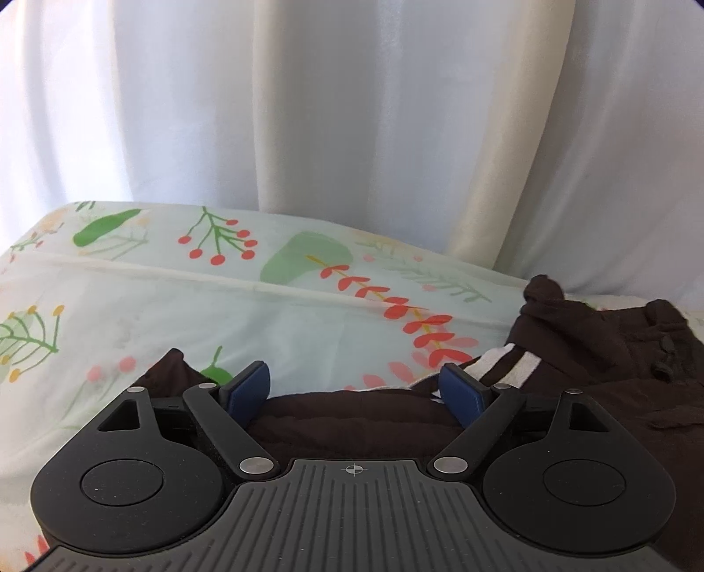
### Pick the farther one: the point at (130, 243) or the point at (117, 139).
The point at (117, 139)

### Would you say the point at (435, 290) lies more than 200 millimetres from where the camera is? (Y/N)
Y

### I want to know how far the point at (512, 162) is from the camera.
Approx. 253 millimetres

